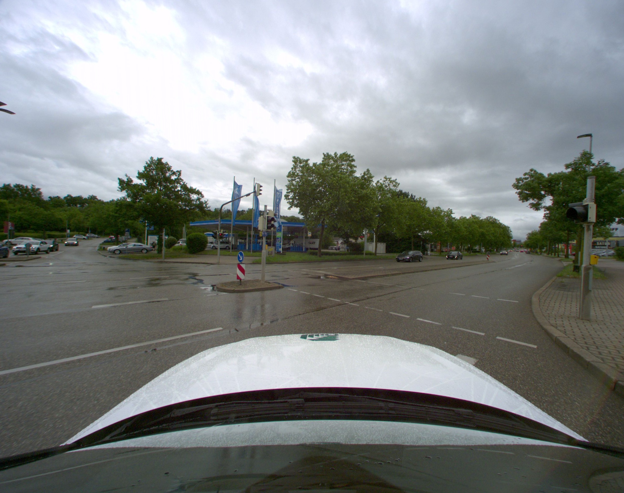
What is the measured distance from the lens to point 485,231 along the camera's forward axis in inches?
2849

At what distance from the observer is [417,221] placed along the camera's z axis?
48.2 metres

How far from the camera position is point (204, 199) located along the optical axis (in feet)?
88.7

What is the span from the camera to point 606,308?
577 centimetres

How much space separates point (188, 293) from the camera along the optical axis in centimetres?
739

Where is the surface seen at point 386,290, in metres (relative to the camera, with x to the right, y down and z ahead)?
(2.51, 1.63, 8.42)

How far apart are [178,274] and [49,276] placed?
200 inches

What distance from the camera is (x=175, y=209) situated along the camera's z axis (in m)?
25.6

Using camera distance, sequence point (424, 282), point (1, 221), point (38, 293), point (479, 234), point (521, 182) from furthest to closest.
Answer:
point (479, 234) > point (1, 221) > point (521, 182) > point (424, 282) > point (38, 293)

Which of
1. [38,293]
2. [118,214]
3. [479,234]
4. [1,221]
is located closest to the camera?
[38,293]

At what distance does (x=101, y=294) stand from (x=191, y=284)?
2518mm

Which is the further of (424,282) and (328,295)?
(424,282)

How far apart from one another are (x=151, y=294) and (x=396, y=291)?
315 inches

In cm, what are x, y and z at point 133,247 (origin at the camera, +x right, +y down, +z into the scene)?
(-2634, 35, 3366)

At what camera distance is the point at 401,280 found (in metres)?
11.1

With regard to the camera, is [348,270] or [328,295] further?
[348,270]

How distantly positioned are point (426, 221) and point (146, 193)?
42.7 meters

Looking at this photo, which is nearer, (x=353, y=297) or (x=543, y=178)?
(x=353, y=297)

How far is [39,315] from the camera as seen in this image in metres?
4.79

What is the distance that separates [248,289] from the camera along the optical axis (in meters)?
8.23

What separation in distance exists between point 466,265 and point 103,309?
26.6m

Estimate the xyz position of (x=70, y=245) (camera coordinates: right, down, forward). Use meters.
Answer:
(-53.79, 0.03, 51.17)

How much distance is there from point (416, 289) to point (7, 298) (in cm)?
1222
